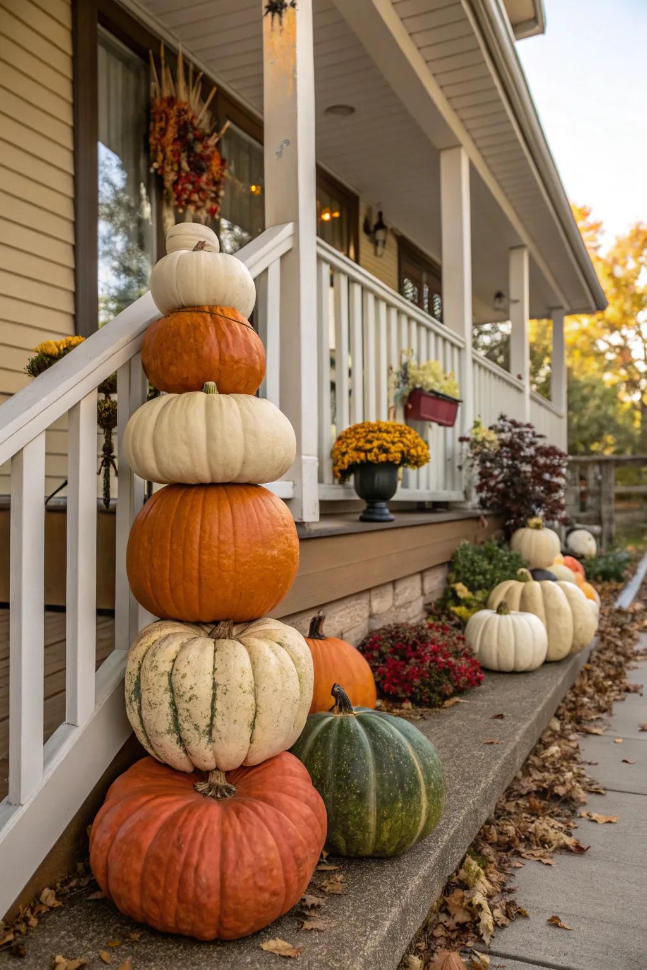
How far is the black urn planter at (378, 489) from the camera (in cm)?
379.7
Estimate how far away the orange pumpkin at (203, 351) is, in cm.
196.8
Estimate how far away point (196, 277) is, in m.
1.992
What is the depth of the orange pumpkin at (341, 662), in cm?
268.6
